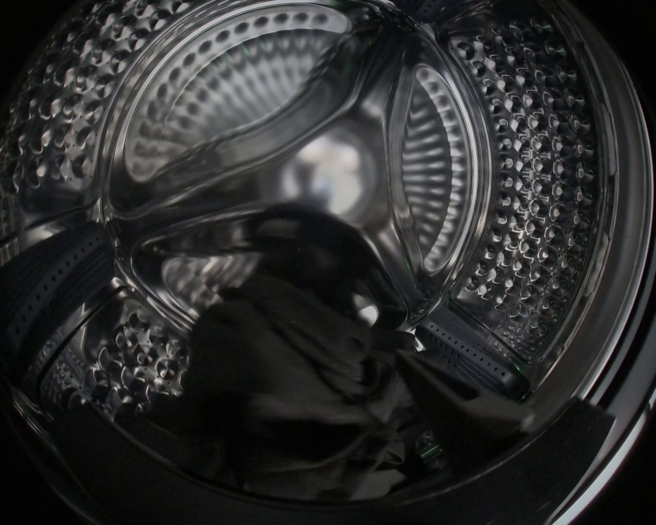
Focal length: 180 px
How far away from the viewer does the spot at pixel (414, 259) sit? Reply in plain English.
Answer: The range from the camera to the spot at pixel (414, 259) is 21.3 centimeters.
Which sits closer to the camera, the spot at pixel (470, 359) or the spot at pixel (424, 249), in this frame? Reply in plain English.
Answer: Looking at the spot at pixel (470, 359) and the spot at pixel (424, 249), the camera sits closer to the spot at pixel (470, 359).
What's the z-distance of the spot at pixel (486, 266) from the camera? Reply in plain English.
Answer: The distance between the lens and the spot at pixel (486, 266) is 21.3 centimeters.
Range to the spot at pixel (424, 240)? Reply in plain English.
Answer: The picture puts the spot at pixel (424, 240) at a depth of 21.9 centimeters.
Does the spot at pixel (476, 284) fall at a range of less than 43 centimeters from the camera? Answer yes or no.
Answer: yes
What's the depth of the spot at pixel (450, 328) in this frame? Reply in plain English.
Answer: The depth at the spot at pixel (450, 328) is 20.2 centimeters.
